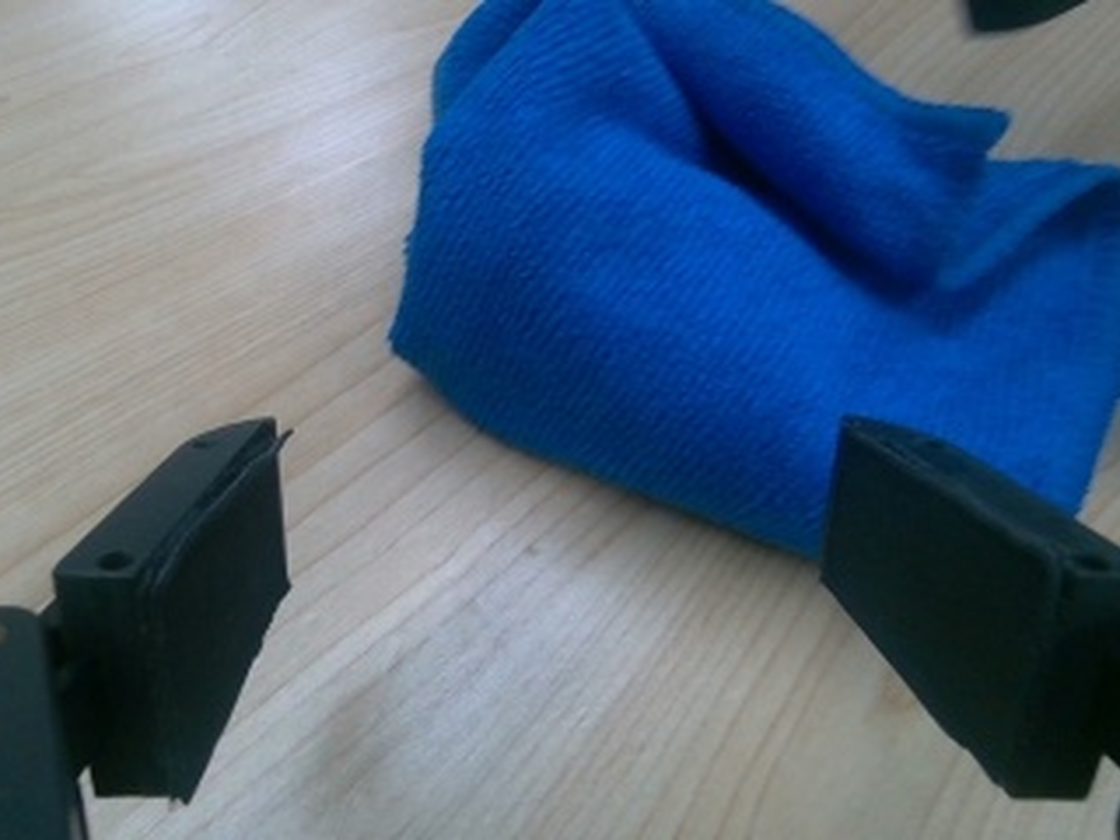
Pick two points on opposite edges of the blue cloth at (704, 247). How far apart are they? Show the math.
Real span ≈ 13.9 cm
Edges: (428, 142), (1115, 404)
Span in pixels = √((1115 - 428)² + (404 - 142)²) = 735 px
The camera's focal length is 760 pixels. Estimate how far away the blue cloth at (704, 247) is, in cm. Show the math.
Distance from the camera = focal length · real span / span in pixels = 760 · 13.9 / 735 = 14.4 cm
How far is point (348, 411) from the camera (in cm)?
16.9
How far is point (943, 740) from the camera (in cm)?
13.1
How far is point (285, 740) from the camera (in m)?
0.130
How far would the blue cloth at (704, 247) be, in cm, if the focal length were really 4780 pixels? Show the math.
Distance from the camera = focal length · real span / span in pixels = 4780 · 13.9 / 735 = 90.4 cm
